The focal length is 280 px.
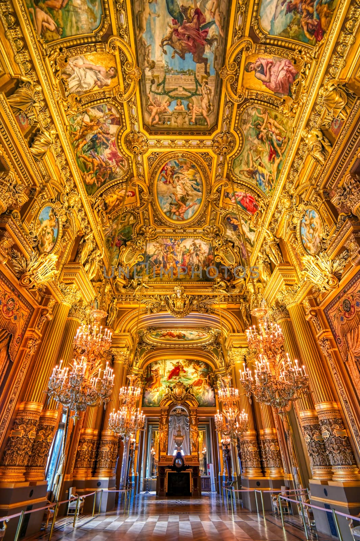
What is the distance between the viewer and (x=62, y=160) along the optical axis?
8.48 metres

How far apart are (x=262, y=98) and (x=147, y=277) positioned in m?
10.2

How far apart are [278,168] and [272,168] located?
37 centimetres

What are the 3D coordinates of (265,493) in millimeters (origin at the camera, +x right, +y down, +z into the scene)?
(3329, 8632, 10992)

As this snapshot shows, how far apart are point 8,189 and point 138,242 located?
862cm

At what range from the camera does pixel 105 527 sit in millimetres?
7605

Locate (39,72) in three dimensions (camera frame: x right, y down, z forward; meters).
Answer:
(-3.38, -4.74, 6.80)

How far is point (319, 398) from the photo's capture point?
7.23 m

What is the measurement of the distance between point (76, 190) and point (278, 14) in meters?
7.47

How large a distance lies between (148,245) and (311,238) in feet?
29.5

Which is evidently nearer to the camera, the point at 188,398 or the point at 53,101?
the point at 53,101

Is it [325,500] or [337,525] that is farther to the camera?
[325,500]

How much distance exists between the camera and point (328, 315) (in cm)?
760

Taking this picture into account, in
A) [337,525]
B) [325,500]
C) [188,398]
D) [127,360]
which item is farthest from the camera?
[188,398]

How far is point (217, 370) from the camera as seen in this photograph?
71.6 feet

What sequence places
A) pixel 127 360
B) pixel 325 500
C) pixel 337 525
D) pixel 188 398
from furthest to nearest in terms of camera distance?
1. pixel 188 398
2. pixel 127 360
3. pixel 325 500
4. pixel 337 525

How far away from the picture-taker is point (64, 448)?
6301 mm

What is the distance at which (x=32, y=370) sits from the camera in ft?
25.3

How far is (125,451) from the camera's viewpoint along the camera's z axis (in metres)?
16.3

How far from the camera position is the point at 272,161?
32.1ft

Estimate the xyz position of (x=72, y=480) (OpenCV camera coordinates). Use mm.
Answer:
(-4030, 7851, 10594)

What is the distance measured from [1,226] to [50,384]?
3.67 m

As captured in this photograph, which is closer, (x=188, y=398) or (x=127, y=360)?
(x=127, y=360)
